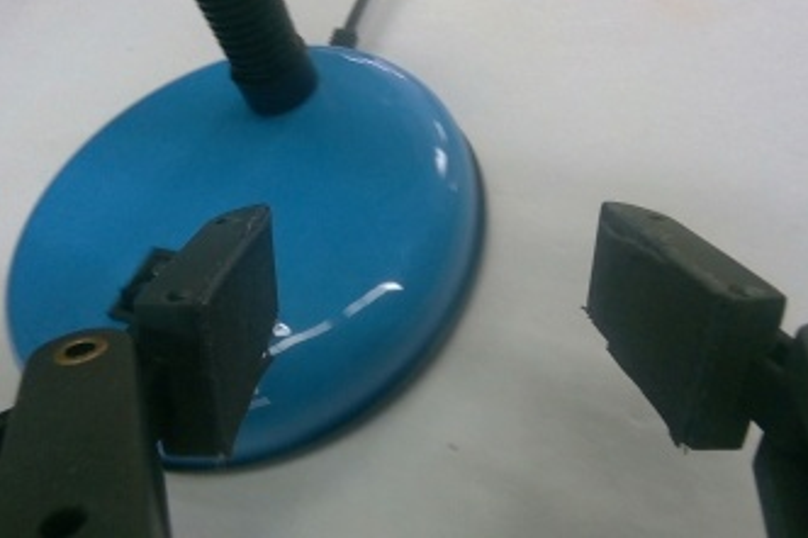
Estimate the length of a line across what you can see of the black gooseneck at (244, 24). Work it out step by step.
True size ≈ 2.1 cm
Edge pixels: (217, 38), (284, 4)
Size in pixels = √((284 − 217)² + (38 − 4)²) = 75 px
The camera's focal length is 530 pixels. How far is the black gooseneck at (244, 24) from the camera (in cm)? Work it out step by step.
Distance = focal length × true size / size in pixels = 530 × 2.1 / 75 = 14.8 cm
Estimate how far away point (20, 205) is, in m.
0.202
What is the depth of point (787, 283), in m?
0.127
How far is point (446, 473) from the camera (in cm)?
11.8
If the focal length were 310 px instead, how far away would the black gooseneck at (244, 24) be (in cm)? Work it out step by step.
Distance = focal length × true size / size in pixels = 310 × 2.1 / 75 = 8.7 cm
